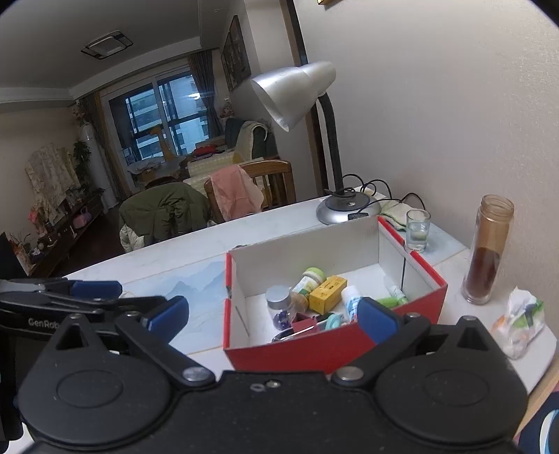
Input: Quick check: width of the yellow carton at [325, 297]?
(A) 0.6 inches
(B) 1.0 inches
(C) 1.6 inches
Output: C
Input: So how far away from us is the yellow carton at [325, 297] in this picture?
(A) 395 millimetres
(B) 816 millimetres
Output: A
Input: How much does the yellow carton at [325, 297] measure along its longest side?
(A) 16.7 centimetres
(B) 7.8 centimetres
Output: B
